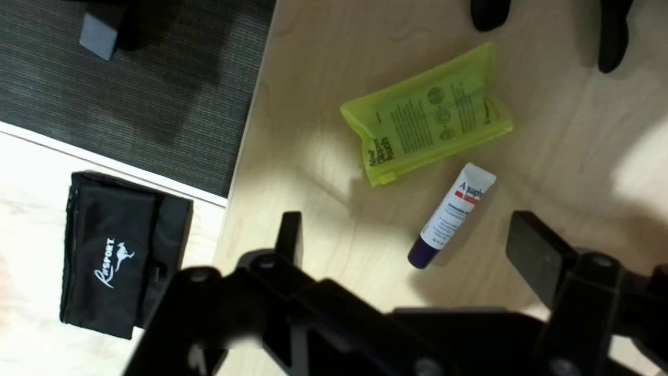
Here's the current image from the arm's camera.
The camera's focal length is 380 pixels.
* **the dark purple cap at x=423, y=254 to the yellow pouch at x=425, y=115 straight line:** 10.1 cm
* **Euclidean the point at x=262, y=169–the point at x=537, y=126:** 18.8 cm
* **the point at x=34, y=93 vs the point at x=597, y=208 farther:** the point at x=34, y=93
